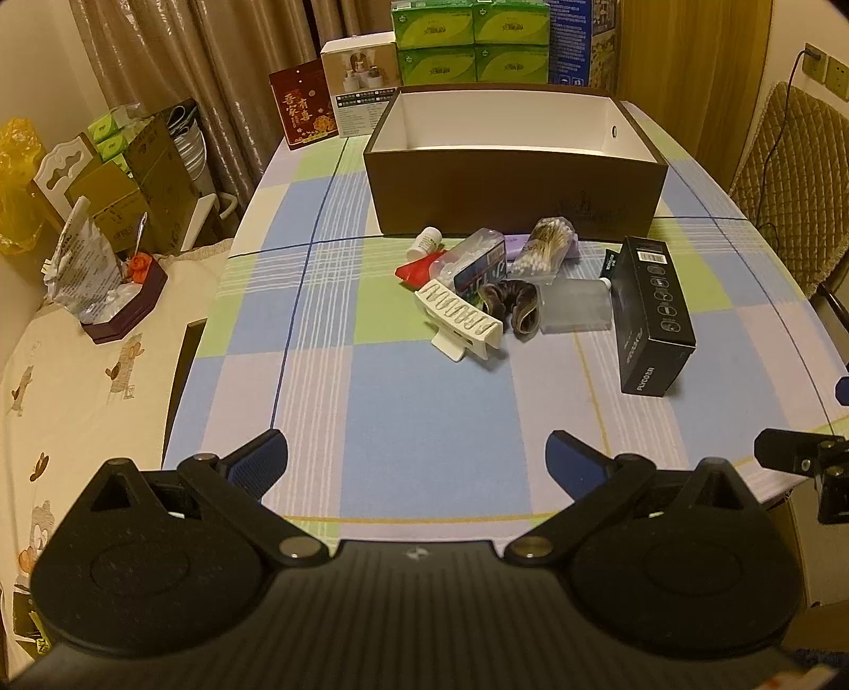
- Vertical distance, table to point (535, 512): 0.0 centimetres
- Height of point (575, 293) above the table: 2.8 centimetres
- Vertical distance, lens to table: 30.4 centimetres
